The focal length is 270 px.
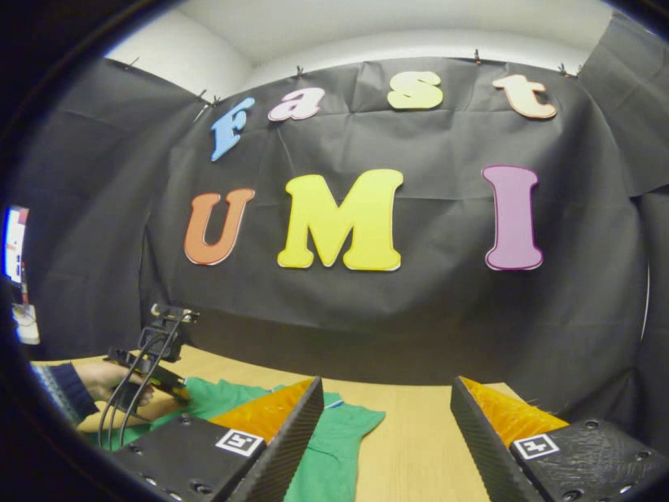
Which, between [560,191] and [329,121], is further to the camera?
[329,121]

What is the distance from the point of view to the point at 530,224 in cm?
52.1

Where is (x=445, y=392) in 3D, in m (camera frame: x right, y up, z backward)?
(0.251, -0.374, -0.508)

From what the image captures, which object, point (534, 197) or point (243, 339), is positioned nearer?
point (534, 197)

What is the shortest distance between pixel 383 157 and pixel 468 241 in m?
0.337

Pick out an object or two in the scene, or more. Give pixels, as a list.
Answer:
- shirt (328,473)

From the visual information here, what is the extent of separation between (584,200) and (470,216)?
34.6 centimetres

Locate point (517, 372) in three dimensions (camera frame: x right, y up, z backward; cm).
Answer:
(44.9, -33.7, -48.6)

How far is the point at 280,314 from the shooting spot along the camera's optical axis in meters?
0.698

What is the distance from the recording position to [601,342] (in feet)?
1.277

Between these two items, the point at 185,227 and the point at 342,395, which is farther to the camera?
the point at 185,227

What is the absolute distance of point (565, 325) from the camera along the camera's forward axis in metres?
0.452

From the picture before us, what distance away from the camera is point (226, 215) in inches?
31.33

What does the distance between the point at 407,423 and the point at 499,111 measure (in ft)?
3.119

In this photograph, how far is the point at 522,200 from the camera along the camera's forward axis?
0.536 m

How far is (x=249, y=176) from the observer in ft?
2.652

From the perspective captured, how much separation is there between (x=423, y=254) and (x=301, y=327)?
0.377m

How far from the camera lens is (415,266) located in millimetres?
607
